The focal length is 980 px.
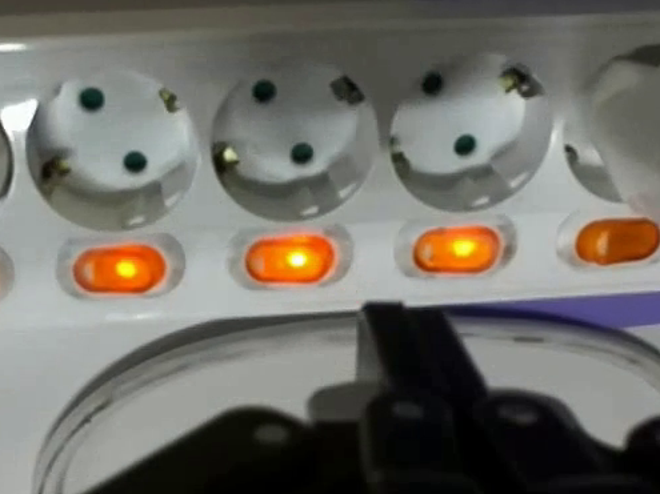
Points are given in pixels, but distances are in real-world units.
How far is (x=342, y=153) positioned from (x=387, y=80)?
2.1 centimetres

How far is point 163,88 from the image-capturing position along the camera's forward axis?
21.9 cm

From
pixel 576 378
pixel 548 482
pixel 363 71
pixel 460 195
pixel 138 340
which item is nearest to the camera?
pixel 548 482

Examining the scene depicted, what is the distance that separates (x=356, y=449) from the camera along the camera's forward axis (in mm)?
126

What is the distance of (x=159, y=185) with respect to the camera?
23.4cm

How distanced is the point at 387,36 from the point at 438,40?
0.012 m

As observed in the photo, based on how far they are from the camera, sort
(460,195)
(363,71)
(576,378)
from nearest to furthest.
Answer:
(363,71) → (460,195) → (576,378)

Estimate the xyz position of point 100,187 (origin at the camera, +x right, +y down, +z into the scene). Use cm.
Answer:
(-5.6, -1.5, 23.3)

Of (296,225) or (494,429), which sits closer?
(494,429)

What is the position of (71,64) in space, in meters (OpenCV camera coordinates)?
(-0.057, -0.040, 0.211)

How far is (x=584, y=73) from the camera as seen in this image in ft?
0.764

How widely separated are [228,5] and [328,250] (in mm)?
68

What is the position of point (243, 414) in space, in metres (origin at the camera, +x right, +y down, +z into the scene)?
(-0.011, 0.021, 0.121)

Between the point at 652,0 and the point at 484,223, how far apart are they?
0.214 feet

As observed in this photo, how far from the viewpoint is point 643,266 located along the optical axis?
0.858 feet

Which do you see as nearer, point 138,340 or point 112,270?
point 112,270

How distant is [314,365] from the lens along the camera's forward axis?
0.297 m

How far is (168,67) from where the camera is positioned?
215mm

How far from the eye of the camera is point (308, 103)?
229mm

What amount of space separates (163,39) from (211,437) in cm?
11.9

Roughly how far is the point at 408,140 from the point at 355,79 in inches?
0.96

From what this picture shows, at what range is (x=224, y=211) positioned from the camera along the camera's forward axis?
234mm
